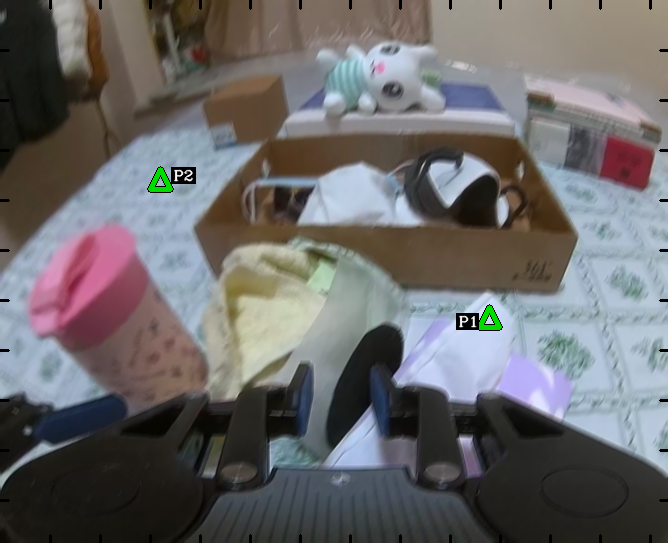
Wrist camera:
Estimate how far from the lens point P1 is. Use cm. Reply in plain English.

It's about 16.3 cm away.

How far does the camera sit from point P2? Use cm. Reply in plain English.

About 57.1 cm.

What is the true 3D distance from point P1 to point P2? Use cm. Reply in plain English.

About 60.3 cm apart.

